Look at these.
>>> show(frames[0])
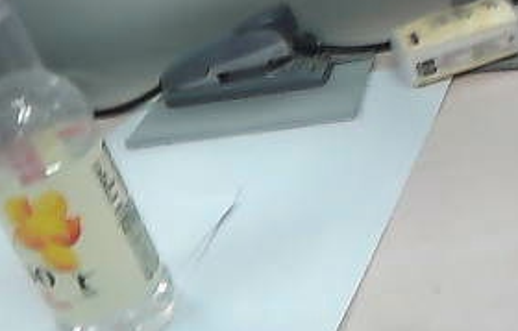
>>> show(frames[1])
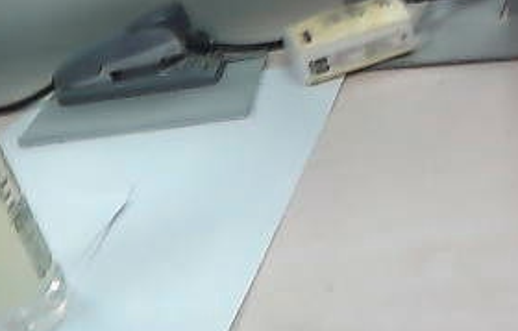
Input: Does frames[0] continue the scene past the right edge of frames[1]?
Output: no
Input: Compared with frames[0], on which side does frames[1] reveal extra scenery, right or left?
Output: right
